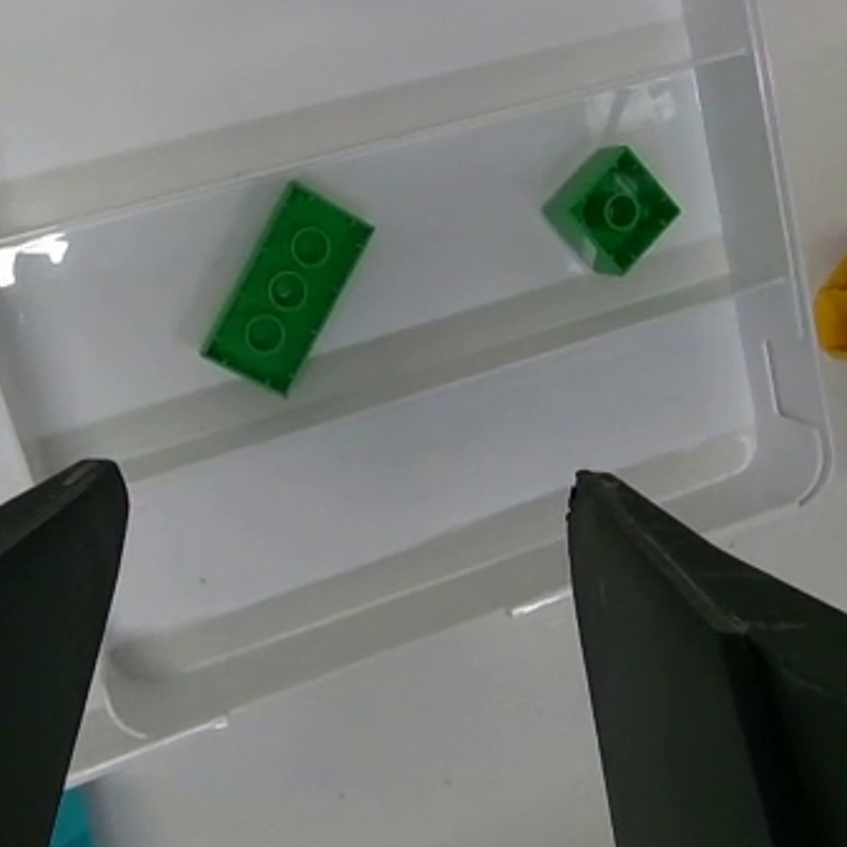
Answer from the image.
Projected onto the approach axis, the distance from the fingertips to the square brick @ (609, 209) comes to 7.1 inches.
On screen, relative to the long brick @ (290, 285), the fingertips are lower.
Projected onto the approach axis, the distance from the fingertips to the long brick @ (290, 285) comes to 5.8 inches.
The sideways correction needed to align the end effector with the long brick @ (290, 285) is 0.9 inches to the left.
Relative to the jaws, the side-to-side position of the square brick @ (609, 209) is 3.3 inches to the right.
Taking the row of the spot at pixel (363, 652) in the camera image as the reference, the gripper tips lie above it.
